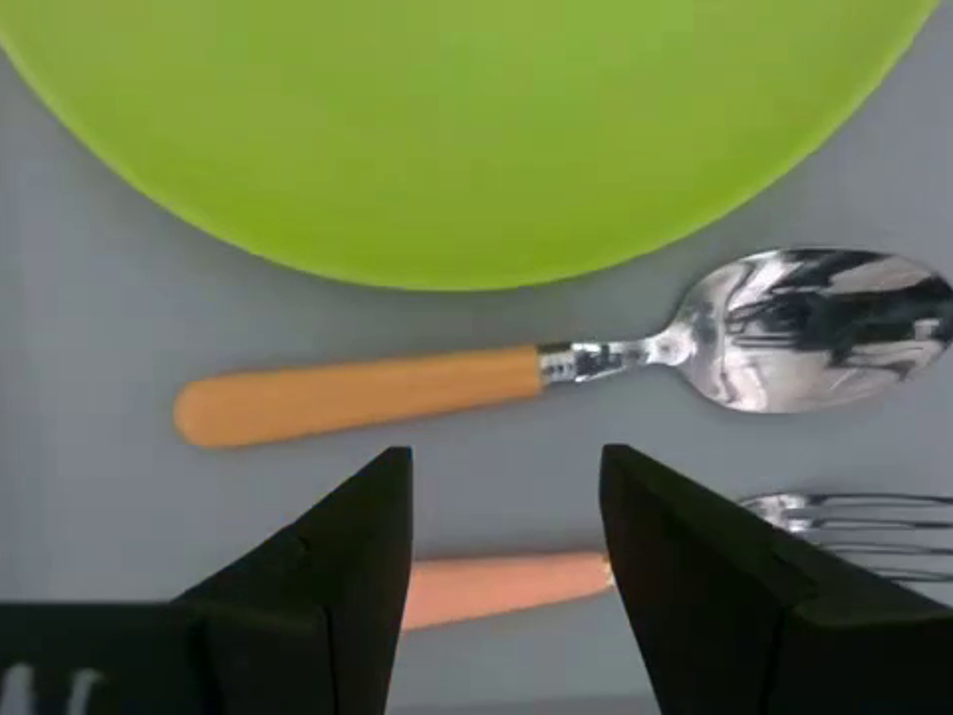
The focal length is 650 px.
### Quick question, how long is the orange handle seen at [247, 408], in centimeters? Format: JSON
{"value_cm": 9.5}

